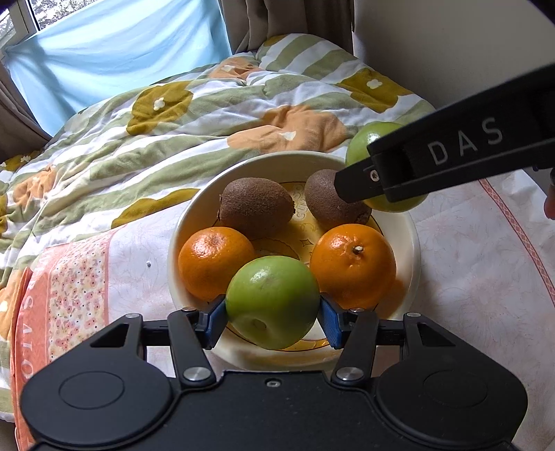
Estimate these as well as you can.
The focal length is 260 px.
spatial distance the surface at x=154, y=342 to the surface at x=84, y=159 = 0.897 m
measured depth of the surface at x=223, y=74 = 0.810 m
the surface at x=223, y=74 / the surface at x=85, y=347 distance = 1.005 m
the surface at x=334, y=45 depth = 0.760 m
